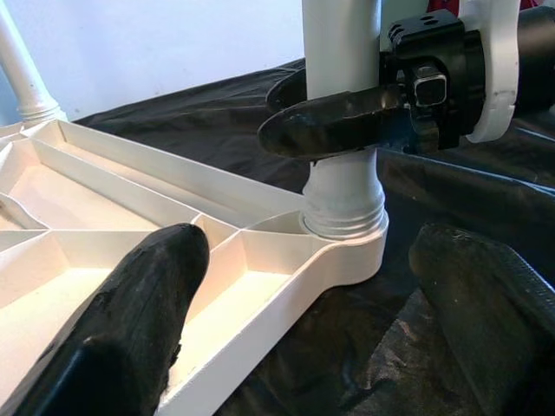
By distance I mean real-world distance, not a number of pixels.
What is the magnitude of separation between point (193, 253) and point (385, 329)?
0.12 meters

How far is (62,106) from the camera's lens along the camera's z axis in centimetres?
55.2

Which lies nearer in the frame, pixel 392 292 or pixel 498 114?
pixel 498 114

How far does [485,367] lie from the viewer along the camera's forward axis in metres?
0.07

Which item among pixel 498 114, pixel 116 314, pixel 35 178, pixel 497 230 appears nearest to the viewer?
pixel 116 314

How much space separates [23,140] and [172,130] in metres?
0.16

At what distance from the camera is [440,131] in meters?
0.16

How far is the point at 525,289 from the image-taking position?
64 mm

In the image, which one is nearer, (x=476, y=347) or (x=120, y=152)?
(x=476, y=347)

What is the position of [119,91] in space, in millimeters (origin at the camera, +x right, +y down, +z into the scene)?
(-278, -198, 609)

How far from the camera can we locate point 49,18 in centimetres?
50.6

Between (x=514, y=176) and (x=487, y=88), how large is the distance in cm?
17.1

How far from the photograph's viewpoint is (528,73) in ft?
0.45

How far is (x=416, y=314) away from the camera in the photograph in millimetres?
181

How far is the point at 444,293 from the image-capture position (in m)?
0.09

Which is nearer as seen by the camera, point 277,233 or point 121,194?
point 277,233

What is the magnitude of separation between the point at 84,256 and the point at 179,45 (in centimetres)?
55.3

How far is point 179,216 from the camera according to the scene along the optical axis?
0.798 feet

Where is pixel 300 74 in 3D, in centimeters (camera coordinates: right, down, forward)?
(1.1, -7.0, 18.9)

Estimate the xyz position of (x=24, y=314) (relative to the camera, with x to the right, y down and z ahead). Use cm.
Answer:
(-14.9, 6.3, 20.5)

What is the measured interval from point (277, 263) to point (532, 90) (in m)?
0.15

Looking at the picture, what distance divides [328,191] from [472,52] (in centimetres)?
9.0

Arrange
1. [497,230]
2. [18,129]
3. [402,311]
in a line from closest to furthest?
[402,311]
[497,230]
[18,129]
